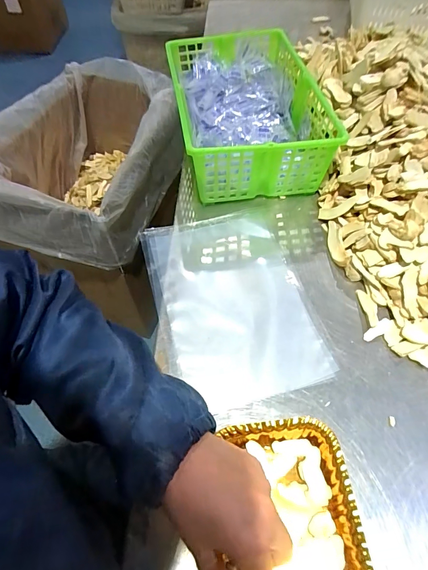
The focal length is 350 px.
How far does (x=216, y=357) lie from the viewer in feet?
1.315

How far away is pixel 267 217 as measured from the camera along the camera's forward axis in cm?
52.0

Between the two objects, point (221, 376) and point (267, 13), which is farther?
point (267, 13)

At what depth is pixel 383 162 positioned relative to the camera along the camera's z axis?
47.1 cm

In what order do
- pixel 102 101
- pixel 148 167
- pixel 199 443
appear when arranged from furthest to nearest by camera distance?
1. pixel 102 101
2. pixel 148 167
3. pixel 199 443

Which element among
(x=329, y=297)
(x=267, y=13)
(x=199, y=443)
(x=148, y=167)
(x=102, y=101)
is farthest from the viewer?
(x=102, y=101)

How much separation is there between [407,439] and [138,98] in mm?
1088

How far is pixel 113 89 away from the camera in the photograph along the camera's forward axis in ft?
3.534

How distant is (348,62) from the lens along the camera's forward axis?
22.09 inches

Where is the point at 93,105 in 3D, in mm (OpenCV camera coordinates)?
(-399, -597, 1165)

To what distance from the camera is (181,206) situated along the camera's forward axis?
540 mm

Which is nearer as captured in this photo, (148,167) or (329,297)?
(329,297)

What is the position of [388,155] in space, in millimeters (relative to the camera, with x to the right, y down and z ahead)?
(240, -179, 474)

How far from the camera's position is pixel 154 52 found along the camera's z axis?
6.889 feet

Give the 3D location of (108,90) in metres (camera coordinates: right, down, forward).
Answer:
(-0.329, -0.607, 1.093)

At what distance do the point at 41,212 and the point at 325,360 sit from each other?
67.3 centimetres

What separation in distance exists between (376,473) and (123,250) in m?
0.673

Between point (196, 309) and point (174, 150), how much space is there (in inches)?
27.22

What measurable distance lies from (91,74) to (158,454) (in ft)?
3.904

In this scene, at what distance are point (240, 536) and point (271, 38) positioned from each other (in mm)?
744

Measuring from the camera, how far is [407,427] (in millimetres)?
354

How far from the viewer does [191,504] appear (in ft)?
0.770

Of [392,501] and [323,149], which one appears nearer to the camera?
[392,501]
